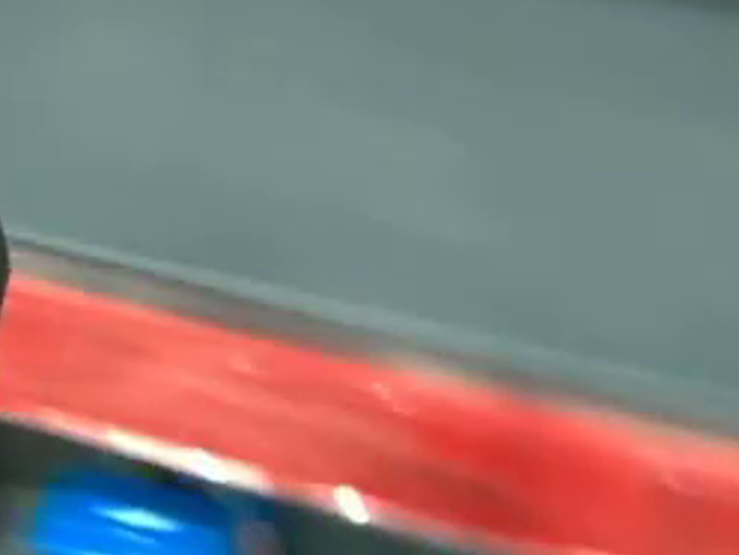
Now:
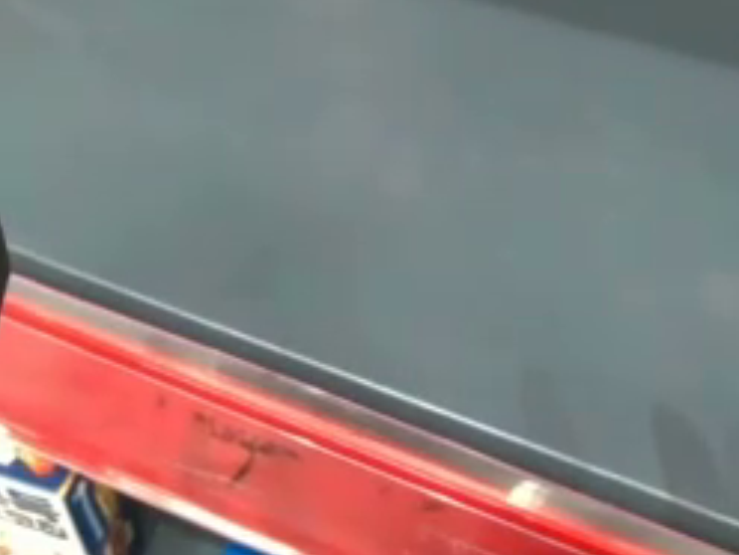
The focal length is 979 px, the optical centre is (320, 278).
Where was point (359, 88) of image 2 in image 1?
[68, 2]
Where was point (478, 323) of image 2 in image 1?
[165, 192]
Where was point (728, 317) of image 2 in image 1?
[397, 166]
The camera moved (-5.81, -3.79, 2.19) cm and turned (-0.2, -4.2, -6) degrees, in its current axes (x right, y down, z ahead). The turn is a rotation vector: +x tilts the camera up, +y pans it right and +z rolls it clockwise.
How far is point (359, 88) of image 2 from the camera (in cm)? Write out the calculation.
Match in image 1: (68, 2)
Lens distortion: small
Without the rotation = (68, 2) rotated by (0.2, 4.2, 6) degrees = (173, -18)
Parallax in x = 173 − 359 = -186 px
Pixels from centre = 173 − 320 = -147 px
Depth = (focal length × move right − pixels from centre × move ahead) ÷ parallax = (979 × (-5.81) − (-147) × 2.19) ÷ (-186) = (-5687.99 − (-321.93)) ÷ (-186) = -5366.06 ÷ (-186) = 28.8 cm
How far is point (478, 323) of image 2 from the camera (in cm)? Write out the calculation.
Match in image 1: (165, 192)
Lens distortion: small
Without the rotation = (165, 192) rotated by (0.2, 4.2, 6) degrees = (248, 177)
Parallax in x = 248 − 478 = -230 px
Pixels from centre = 248 − 320 = -72 px
Depth = (focal length × move right − pixels from centre × move ahead) ÷ parallax = (979 × (-5.81) − (-72) × 2.19) ÷ (-230) = (-5687.99 − (-157.68)) ÷ (-230) = -5530.31 ÷ (-230) = 24.0 cm
